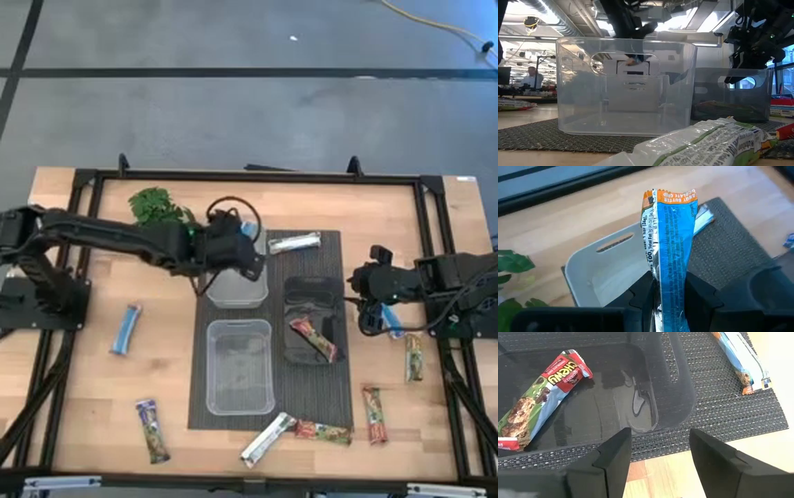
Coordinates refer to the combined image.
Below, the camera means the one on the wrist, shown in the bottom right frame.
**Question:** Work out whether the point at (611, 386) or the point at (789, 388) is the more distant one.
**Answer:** The point at (789, 388).

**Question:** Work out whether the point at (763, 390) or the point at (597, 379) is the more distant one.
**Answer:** The point at (763, 390).

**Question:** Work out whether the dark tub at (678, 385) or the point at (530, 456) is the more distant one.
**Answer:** The dark tub at (678, 385).

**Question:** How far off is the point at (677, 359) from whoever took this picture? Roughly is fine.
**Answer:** 0.22 meters.

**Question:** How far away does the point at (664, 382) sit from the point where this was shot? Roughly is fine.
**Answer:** 0.21 meters.

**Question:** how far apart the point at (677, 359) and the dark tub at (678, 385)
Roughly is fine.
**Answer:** 0.04 meters.

